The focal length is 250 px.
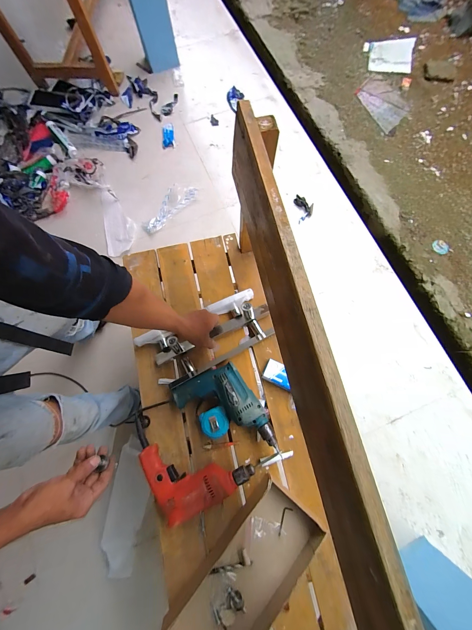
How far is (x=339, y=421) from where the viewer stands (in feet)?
0.925

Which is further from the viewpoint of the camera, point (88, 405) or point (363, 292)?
point (363, 292)

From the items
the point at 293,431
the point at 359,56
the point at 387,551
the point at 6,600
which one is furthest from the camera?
the point at 359,56

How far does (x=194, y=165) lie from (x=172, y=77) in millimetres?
616

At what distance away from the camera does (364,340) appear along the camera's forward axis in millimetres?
1089

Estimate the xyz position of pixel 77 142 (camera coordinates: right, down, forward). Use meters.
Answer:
(-0.861, -0.933, 1.370)

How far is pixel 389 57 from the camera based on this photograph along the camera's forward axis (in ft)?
5.449

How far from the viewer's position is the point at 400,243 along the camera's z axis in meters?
1.363

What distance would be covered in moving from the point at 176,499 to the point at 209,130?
1.650m

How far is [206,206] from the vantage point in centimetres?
128.0

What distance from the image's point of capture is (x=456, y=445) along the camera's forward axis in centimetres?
98.0

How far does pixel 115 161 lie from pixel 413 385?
1.807m

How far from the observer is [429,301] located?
1.283 m

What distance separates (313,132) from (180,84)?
829 millimetres

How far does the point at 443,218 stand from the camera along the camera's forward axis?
4.606ft

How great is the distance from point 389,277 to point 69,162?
1.664m

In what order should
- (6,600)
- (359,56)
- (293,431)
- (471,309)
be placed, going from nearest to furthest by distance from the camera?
(293,431), (6,600), (471,309), (359,56)

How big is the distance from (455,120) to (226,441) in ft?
7.308

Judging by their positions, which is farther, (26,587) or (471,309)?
(471,309)

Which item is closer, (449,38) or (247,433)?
(247,433)

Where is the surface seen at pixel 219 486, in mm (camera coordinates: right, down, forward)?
(-35, 370, 546)

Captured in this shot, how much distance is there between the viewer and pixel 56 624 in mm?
953

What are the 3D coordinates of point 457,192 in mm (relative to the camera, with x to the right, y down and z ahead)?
(1254, -694, 1433)
